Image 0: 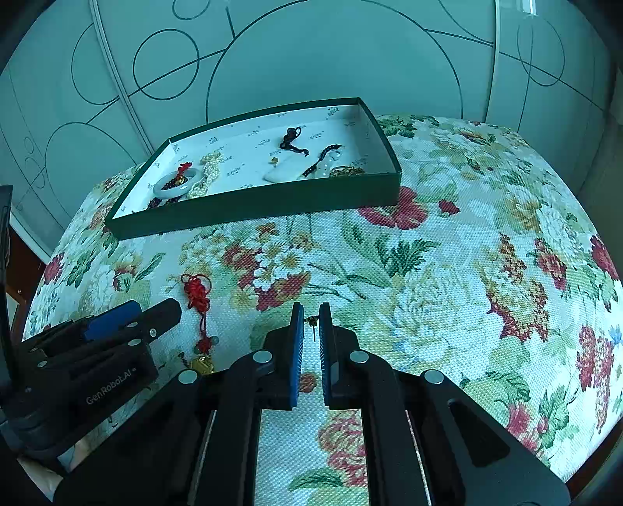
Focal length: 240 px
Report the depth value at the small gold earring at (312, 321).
Depth: 15.2 centimeters.
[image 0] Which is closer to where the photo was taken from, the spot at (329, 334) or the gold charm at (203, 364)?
Closer: the spot at (329, 334)
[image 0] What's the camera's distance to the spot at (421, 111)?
I'd say 35.5 centimeters.
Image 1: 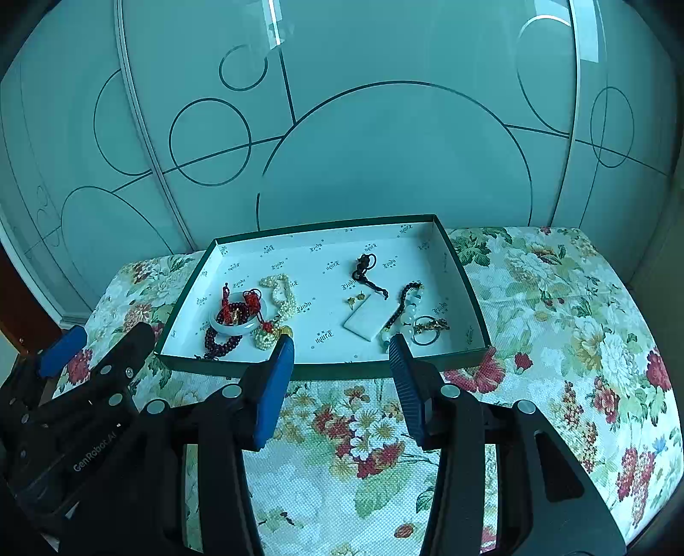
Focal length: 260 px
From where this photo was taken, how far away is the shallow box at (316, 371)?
21.0 centimeters from the camera.
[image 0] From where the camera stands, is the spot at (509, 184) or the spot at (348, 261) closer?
The spot at (348, 261) sits closer.
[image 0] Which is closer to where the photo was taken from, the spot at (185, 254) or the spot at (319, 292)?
The spot at (319, 292) is in front.
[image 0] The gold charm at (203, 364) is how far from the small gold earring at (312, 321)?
Roughly 7.9 centimeters in a straight line.
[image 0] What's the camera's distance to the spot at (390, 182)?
Somewhere near 17.9 centimeters.
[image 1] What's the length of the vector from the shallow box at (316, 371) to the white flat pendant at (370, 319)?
Just about 8.4 centimeters.
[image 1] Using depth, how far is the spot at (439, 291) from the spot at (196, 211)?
About 41.6 centimeters.
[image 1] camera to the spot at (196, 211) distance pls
Approximately 41.2 centimeters.
